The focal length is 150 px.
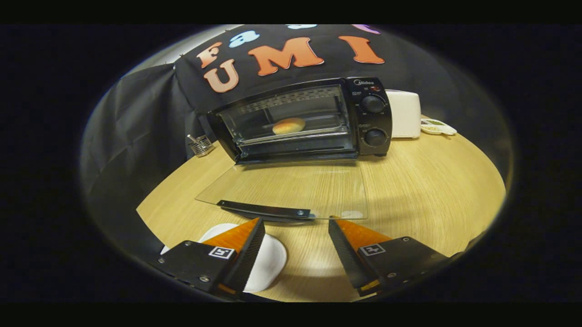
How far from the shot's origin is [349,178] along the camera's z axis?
0.272 metres

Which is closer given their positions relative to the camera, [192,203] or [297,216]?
[297,216]

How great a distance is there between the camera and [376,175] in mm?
257

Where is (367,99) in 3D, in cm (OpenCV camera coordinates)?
(12.5, -13.4, 20.5)

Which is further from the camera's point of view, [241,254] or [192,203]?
[192,203]

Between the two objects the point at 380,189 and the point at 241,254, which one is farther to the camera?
the point at 380,189

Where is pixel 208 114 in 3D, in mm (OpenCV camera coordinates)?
(-230, -160, 317)

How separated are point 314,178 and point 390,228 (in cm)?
18.7

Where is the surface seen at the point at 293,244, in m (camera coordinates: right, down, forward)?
(-0.002, 0.126, 0.179)

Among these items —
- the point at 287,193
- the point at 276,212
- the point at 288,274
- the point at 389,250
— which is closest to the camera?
the point at 389,250

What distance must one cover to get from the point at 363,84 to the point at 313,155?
0.209m

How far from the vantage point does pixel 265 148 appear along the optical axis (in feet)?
1.254

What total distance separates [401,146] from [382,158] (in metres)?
0.102

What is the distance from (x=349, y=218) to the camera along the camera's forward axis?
19.3 cm

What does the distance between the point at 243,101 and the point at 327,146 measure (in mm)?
230

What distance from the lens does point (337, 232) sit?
0.115 m

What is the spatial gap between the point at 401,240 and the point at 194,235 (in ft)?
1.131

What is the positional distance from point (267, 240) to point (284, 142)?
0.842ft

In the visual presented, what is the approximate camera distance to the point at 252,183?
343mm

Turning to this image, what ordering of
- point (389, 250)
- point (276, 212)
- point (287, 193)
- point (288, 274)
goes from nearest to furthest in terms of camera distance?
point (389, 250)
point (288, 274)
point (276, 212)
point (287, 193)

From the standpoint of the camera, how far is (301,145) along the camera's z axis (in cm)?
34.7

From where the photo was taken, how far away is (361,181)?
25.5 centimetres

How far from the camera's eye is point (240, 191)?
320mm
